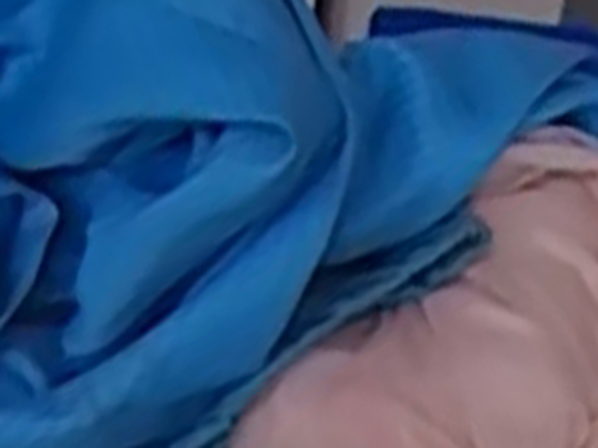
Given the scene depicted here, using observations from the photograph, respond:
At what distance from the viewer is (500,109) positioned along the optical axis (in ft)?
1.78

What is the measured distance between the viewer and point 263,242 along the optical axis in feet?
1.53

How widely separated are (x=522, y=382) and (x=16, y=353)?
14.8 cm

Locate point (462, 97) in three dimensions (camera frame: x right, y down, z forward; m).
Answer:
(0.052, -0.040, 0.539)

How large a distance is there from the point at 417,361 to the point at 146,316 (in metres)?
0.08

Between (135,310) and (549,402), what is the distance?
4.74 inches

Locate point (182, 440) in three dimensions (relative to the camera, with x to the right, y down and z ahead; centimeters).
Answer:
(-3.3, 6.2, 48.5)

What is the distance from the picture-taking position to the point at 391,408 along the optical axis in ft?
1.57

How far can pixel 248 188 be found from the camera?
17.46 inches

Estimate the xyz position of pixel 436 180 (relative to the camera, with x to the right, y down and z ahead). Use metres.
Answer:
(0.044, -0.014, 0.537)

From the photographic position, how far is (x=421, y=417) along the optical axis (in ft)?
1.57

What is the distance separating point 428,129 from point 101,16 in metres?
0.11

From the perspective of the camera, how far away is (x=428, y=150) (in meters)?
0.53

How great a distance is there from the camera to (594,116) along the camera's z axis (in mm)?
562

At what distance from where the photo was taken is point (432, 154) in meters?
0.54

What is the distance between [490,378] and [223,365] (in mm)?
76

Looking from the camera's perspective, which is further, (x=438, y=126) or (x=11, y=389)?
(x=438, y=126)

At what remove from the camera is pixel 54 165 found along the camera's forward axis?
1.718ft

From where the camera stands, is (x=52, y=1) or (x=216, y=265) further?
(x=52, y=1)

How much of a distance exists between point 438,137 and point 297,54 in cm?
8.4
